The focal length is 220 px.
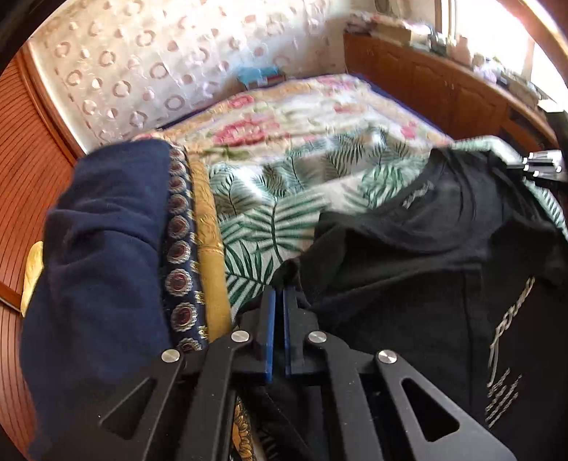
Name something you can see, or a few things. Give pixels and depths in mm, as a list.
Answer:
- black T-shirt [412, 263]: 150 mm
- palm-leaf bedspread [270, 211]: 206 mm

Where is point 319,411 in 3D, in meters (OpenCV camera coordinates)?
(0.022, 0.106, 0.100)

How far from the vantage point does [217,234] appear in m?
0.16

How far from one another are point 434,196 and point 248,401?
232 mm

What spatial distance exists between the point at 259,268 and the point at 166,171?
103 mm

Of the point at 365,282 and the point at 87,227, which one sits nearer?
the point at 87,227

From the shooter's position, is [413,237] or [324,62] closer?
[413,237]

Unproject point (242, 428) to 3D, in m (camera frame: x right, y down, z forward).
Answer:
(-0.022, 0.108, 0.086)

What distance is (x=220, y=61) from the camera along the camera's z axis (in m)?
1.28

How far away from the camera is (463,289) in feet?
0.43

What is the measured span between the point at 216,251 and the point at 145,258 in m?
0.06

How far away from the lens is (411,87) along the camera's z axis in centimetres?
112.9

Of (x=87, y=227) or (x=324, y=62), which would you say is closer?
(x=87, y=227)

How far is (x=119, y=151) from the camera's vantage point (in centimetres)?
11.5

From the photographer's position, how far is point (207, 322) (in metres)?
0.10

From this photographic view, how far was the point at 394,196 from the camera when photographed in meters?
0.19

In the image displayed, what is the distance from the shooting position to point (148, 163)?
0.12 meters

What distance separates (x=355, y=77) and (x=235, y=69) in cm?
90.2
